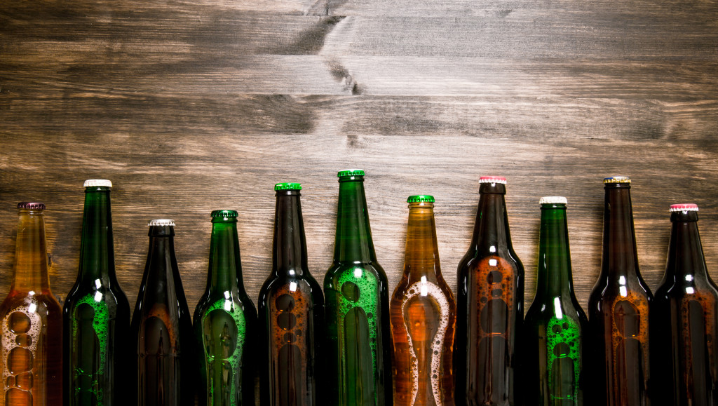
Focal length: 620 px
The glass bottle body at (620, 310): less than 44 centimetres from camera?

no

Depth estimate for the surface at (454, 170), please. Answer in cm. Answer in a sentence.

The surface at (454, 170) lies at roughly 74.3 centimetres from the camera.

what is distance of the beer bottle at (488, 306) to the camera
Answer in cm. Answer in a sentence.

The depth of the beer bottle at (488, 306) is 62.4 centimetres.

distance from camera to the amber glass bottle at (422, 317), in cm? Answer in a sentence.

The distance between the lens and the amber glass bottle at (422, 317) is 63.5 centimetres.

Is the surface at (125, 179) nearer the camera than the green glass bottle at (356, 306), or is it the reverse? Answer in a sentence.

Of the surface at (125, 179) and the green glass bottle at (356, 306), the camera is closer to the green glass bottle at (356, 306).

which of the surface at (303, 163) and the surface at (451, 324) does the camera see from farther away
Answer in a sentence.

Of the surface at (303, 163) and the surface at (451, 324), the more distant from the viewpoint is the surface at (303, 163).

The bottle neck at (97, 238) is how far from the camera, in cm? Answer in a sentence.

The depth of the bottle neck at (97, 238) is 64.6 centimetres.

